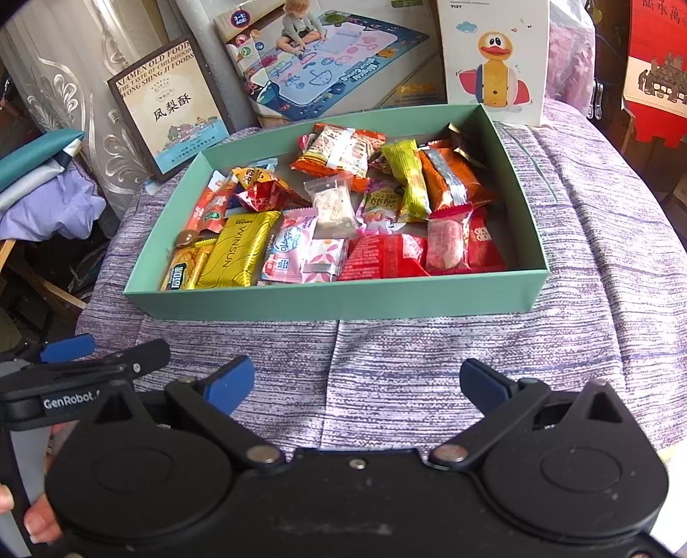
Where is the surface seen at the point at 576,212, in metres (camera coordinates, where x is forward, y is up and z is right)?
(0.271, 0.074, 0.231)

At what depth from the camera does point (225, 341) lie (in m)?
0.28

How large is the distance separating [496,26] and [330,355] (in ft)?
1.34

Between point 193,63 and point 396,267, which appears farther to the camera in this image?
point 193,63

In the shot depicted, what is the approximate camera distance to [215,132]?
0.48m

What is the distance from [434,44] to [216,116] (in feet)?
1.23

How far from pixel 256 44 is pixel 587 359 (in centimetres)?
55.7

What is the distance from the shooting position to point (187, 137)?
0.46 metres

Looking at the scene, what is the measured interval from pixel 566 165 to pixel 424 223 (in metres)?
0.20

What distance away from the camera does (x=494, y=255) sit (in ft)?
0.81

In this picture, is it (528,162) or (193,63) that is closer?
(528,162)

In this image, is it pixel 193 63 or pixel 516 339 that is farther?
pixel 193 63

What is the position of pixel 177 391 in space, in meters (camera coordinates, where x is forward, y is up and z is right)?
(0.075, -0.030, -0.049)

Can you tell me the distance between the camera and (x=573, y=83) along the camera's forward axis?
0.40 metres

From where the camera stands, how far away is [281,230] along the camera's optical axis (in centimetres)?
29.9

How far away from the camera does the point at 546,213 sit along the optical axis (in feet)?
0.90

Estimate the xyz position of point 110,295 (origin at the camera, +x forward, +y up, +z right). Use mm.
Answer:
(341, -16, -332)

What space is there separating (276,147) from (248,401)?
312 mm

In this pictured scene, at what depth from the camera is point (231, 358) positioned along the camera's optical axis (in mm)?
266

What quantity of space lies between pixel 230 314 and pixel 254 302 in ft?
0.14

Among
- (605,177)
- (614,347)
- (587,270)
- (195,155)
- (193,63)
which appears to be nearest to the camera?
(614,347)

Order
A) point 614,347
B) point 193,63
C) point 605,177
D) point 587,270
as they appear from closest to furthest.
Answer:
point 614,347, point 587,270, point 605,177, point 193,63

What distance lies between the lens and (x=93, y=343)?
0.21 m
